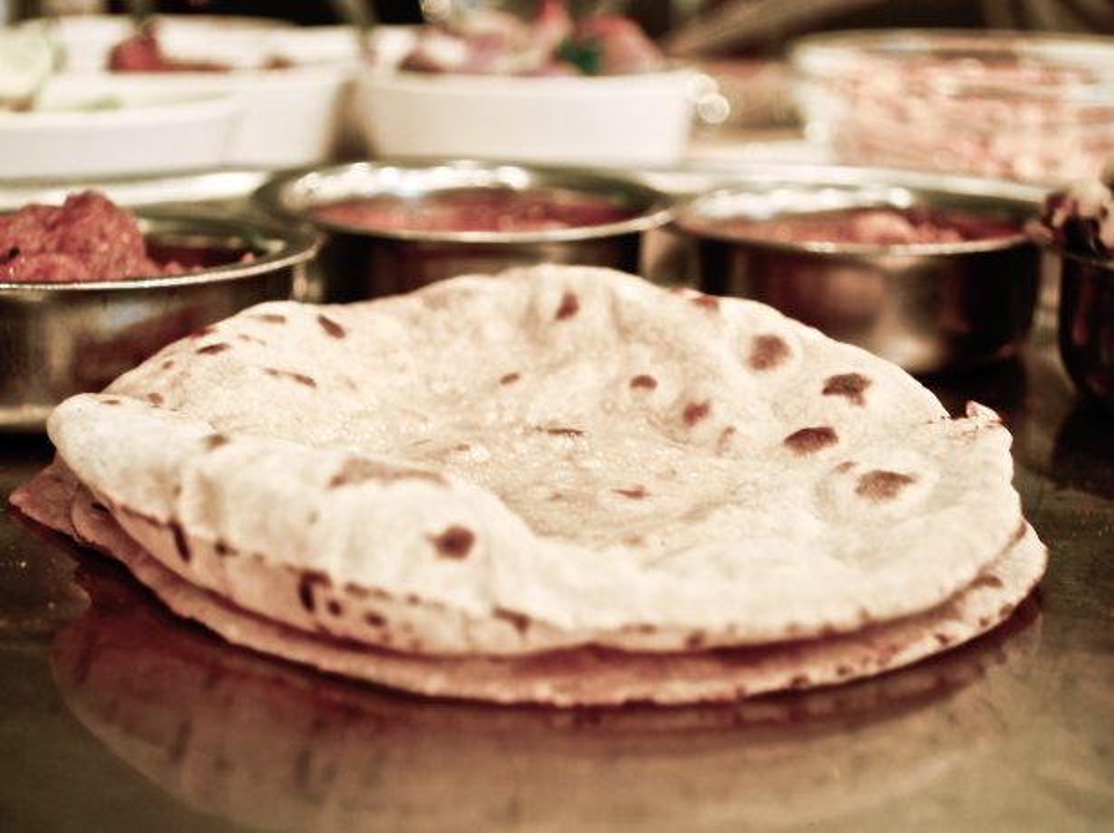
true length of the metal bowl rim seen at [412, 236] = 114 millimeters
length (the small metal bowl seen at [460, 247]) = 104 millimeters
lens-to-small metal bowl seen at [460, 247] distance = 576 millimeters
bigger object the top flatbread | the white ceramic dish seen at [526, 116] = the top flatbread
